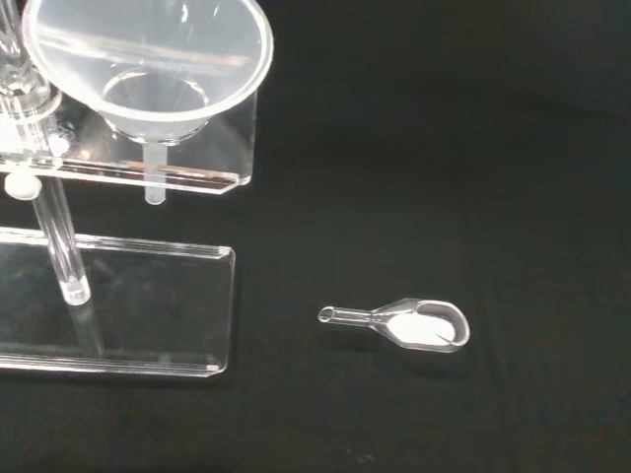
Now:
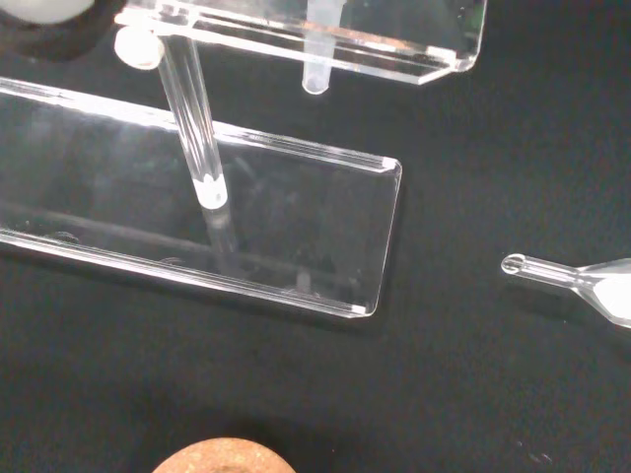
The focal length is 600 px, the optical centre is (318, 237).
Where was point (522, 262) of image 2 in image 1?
[332, 312]
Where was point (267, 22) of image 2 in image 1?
[117, 165]
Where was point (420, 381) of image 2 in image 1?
[267, 417]
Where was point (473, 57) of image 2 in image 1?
[249, 176]
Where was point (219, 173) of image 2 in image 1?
[82, 275]
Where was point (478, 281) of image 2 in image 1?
[303, 332]
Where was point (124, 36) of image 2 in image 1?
[10, 179]
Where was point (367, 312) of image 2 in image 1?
[220, 369]
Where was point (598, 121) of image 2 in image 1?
[376, 203]
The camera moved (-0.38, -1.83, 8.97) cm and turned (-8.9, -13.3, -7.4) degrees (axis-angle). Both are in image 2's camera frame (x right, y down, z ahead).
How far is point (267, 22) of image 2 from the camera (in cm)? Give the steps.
Match in image 1: (117, 165)
Lens distortion: small
With the camera's turn undone = (117, 165) rotated by (8.9, 13.3, 7.4) degrees = (276, 57)
Shift in y = 57 − 22 = 35 px
Pixels from centre = 57 − 237 = -180 px
Depth = (focal length × move down − pixels from centre × move ahead) / shift = (600 × (-1.83) − (-180) × 8.97) / 35 = (-1098 − (-1614.6)) / 35 = 516.6 / 35 = 14.8 cm
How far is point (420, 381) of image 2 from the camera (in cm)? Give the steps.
Match in image 1: (267, 417)
Lens distortion: small
With the camera's turn undone = (267, 417) rotated by (8.9, 13.3, 7.4) degrees = (390, 321)
Shift in y = 321 − 381 = -60 px
Pixels from centre = 321 − 237 = 84 px
Depth = (focal length × move down − pixels from centre × move ahead) / shift = (600 × (-1.83) − 84 × 8.97) / (-60) = (-1098 − 753.48) / (-60) = -1851.48 / (-60) = 30.9 cm
